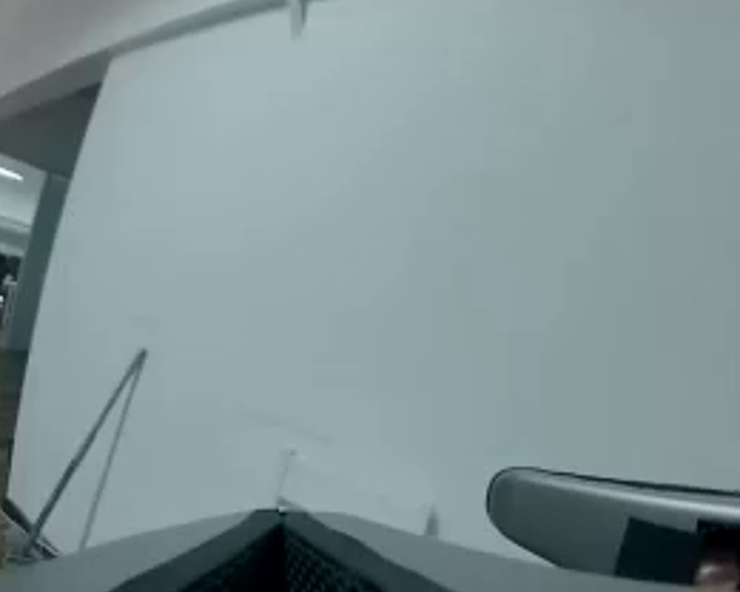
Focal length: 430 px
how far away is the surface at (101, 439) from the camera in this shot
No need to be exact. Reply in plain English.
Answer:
Looking through the camera, the surface at (101, 439) is about 1117 mm away.
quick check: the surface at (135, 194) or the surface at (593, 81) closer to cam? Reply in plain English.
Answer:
Of the surface at (135, 194) and the surface at (593, 81), the shallower in depth is the surface at (593, 81).
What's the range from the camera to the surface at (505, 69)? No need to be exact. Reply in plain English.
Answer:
The range from the camera to the surface at (505, 69) is 910 mm.
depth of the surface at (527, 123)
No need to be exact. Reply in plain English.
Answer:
Relative to the camera, the surface at (527, 123) sits at a depth of 874 mm.
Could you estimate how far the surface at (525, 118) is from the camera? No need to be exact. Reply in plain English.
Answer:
In camera coordinates, the surface at (525, 118) has a depth of 878 mm.
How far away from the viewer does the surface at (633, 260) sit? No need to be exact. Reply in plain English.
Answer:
The distance from the camera to the surface at (633, 260) is 763 mm.
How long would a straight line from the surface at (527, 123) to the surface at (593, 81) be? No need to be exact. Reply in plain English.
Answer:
The 3D distance between the surface at (527, 123) and the surface at (593, 81) comes to 172 mm.
